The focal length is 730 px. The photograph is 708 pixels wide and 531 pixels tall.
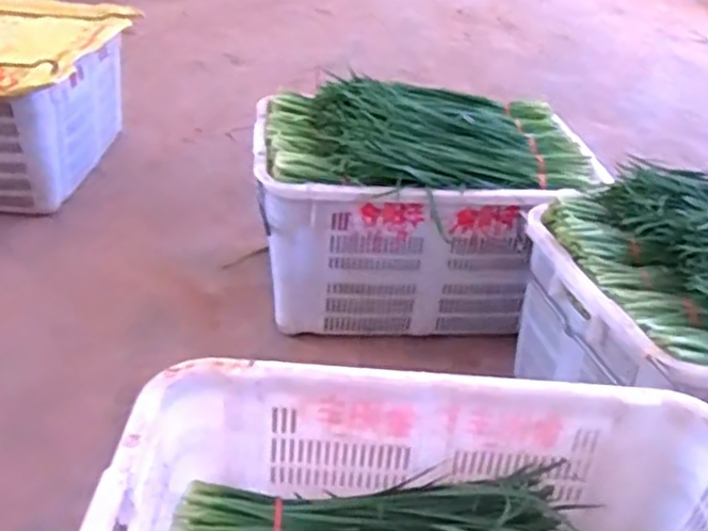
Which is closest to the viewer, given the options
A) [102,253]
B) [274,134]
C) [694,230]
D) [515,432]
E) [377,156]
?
[515,432]

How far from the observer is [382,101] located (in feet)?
4.958

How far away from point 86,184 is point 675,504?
5.608ft

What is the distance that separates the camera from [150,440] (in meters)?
0.805

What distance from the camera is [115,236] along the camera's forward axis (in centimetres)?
183.2

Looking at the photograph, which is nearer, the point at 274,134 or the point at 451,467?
the point at 451,467

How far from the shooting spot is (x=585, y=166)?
151.8 cm

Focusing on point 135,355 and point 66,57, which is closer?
point 135,355

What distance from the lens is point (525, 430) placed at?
91.7 cm

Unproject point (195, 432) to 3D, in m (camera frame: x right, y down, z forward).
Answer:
(-0.196, 0.207, 0.908)

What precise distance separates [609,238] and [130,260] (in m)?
1.101

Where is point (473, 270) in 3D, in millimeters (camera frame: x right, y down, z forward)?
(245, 10, 1489)

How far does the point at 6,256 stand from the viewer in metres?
1.704

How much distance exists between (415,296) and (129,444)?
0.856 metres

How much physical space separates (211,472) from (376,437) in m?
0.219

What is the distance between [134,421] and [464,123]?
3.409 feet

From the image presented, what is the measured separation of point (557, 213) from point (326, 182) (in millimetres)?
415

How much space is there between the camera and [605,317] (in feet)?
3.544

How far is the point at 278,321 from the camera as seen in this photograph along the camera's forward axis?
4.997ft

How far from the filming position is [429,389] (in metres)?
0.875

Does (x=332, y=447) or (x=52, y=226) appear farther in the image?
(x=52, y=226)

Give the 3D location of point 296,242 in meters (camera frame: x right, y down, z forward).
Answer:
(-0.109, -0.044, 1.405)

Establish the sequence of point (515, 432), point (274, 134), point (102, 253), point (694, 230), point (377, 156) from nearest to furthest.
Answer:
point (515, 432) → point (694, 230) → point (377, 156) → point (274, 134) → point (102, 253)
